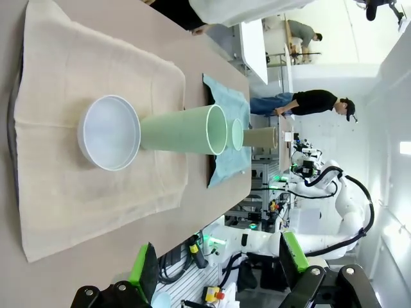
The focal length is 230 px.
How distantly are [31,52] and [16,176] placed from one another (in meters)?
0.171

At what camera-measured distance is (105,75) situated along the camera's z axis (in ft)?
1.259

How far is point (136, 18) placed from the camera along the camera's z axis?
465 mm

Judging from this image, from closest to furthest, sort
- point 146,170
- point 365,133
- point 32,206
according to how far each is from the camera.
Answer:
point 32,206 → point 146,170 → point 365,133

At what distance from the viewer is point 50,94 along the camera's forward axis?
0.284 m

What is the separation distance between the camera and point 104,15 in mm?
368

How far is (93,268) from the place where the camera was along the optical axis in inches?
15.24

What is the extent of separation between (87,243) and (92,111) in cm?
23.9

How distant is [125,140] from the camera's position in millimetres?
407

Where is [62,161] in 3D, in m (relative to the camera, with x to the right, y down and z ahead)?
(-0.215, 0.005, 0.316)

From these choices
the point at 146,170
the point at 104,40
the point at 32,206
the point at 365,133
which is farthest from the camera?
the point at 365,133

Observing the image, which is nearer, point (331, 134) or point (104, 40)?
point (104, 40)

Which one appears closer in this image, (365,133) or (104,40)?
(104,40)

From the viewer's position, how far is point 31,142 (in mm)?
259

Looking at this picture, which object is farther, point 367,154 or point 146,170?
point 367,154

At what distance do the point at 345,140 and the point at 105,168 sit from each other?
4965 mm

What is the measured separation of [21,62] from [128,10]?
0.983 ft

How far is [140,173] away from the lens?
492 mm

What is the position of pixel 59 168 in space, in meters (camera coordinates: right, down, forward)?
(-0.217, 0.014, 0.310)

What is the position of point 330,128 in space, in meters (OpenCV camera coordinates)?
(2.643, -0.621, 4.262)

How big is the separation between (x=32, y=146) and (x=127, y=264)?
0.345 m

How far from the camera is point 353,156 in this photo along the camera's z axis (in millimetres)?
4180

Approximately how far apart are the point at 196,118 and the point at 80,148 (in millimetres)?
199
